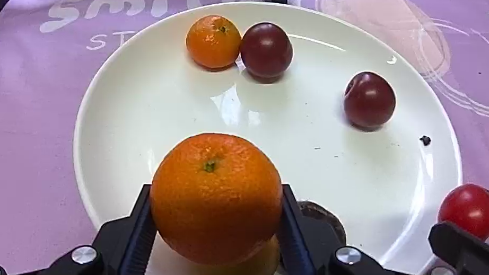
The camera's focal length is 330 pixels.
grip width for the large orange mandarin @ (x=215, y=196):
4.1 cm
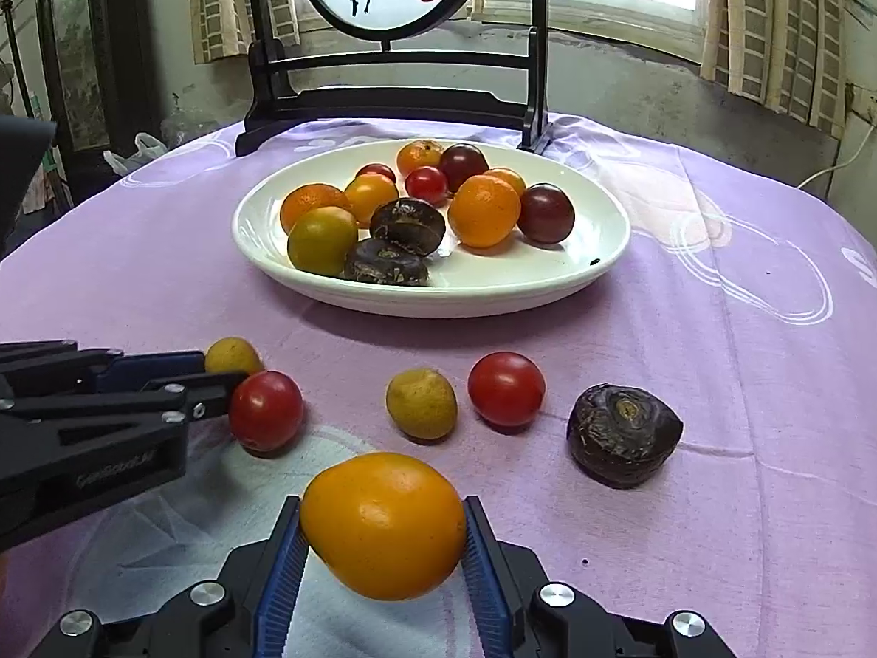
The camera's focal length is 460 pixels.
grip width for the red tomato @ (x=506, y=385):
3.0 cm
